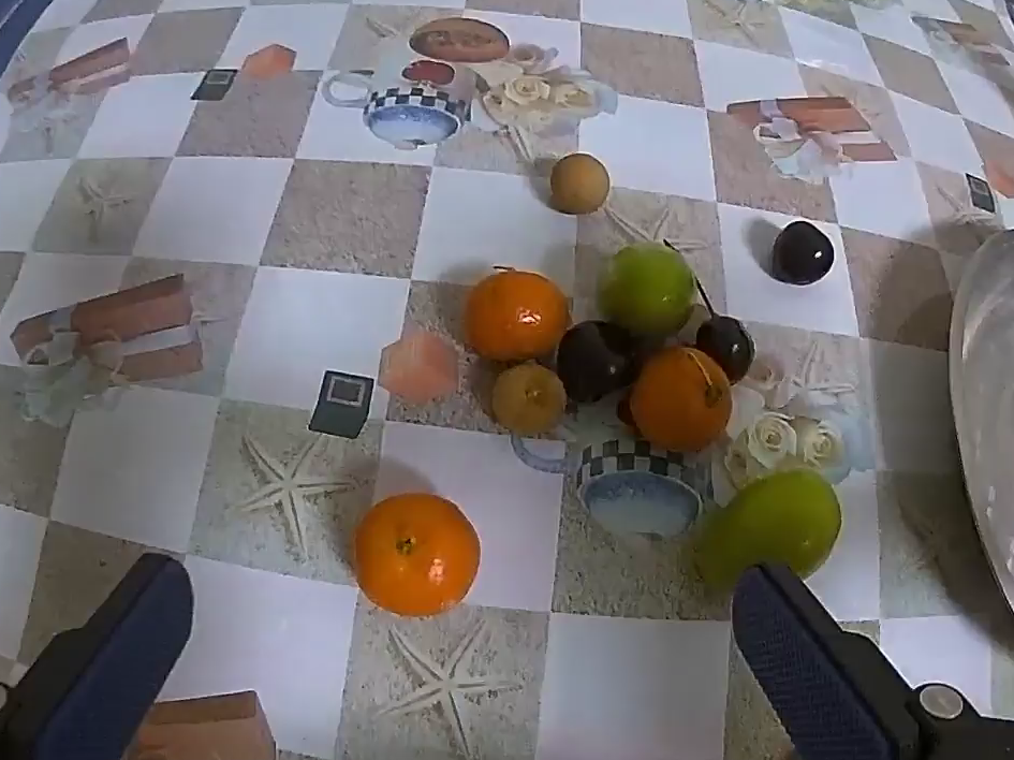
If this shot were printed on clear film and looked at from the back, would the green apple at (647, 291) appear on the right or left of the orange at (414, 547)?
left
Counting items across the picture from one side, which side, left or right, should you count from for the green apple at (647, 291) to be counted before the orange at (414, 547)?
right
